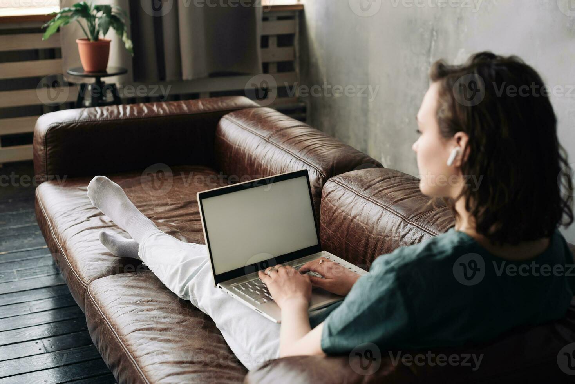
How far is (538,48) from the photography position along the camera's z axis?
6.73ft

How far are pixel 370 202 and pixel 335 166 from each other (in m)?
0.27

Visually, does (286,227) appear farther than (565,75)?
No

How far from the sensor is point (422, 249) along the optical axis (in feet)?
2.64

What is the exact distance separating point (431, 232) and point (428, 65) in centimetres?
156

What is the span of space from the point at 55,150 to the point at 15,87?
5.15 ft

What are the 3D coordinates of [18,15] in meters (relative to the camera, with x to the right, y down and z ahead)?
(-1.43, -0.94, 3.26)

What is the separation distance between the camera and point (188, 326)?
1328 millimetres

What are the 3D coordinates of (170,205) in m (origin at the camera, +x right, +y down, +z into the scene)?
(-0.39, 0.04, 2.04)

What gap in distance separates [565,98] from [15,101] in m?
2.85

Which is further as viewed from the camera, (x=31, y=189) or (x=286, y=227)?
(x=31, y=189)

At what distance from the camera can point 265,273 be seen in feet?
3.98

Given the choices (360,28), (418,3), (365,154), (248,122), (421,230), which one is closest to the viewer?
(421,230)

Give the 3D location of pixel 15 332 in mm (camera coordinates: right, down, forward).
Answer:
(-878, 455, 1975)

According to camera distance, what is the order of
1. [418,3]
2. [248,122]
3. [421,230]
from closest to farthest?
[421,230], [248,122], [418,3]

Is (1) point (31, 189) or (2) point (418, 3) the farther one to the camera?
(1) point (31, 189)

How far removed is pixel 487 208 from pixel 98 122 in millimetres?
1819

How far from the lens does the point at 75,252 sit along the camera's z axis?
1.76m

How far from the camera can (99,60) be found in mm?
3051

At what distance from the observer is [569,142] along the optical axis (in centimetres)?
199

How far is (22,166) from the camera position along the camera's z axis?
11.8 ft

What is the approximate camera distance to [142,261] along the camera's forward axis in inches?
64.2

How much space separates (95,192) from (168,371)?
2.79 feet
